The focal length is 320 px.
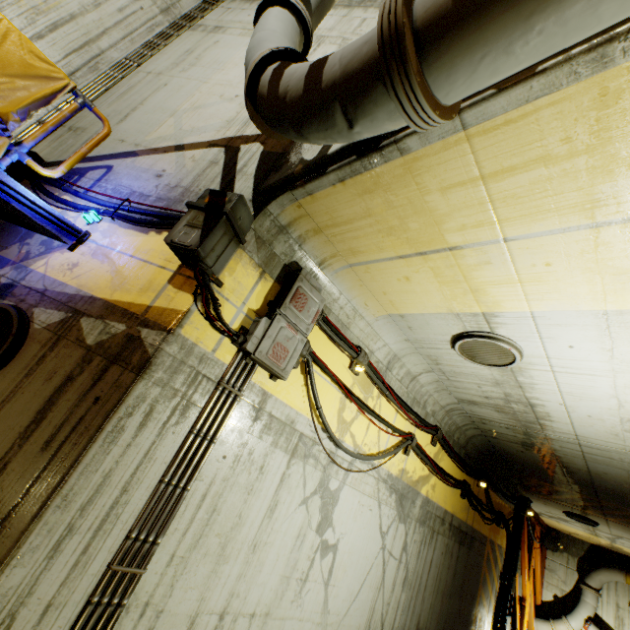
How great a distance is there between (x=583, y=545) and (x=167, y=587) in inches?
673

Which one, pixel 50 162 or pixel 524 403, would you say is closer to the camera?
pixel 50 162

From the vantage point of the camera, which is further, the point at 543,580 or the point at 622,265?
the point at 543,580

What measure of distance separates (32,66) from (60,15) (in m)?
2.92

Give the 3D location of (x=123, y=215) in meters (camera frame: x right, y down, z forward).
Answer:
(-2.18, -1.14, 3.59)

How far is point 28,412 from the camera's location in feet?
8.64

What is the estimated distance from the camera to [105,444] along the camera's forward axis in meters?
2.51

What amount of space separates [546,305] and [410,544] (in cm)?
499

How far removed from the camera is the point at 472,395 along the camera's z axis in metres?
5.66

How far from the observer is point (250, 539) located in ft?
11.2

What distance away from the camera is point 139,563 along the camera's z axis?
2645 millimetres

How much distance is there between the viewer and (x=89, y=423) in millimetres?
2541

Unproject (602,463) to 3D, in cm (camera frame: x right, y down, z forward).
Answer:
(523, 269, 572)

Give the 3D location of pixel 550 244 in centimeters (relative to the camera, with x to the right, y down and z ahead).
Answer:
(193, -58, 258)

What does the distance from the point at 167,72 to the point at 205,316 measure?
5.02 metres

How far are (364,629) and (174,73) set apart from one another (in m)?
9.43

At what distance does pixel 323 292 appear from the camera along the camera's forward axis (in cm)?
420

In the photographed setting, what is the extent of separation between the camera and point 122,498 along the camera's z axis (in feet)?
8.49

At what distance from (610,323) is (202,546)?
14.6 ft

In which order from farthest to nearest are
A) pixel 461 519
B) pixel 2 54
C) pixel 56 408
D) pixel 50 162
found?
pixel 461 519
pixel 50 162
pixel 2 54
pixel 56 408

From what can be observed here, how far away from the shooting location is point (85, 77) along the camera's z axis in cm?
529

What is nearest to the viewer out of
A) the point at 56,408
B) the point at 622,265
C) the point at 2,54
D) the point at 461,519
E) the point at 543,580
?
the point at 622,265

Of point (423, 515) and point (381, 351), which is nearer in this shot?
point (381, 351)
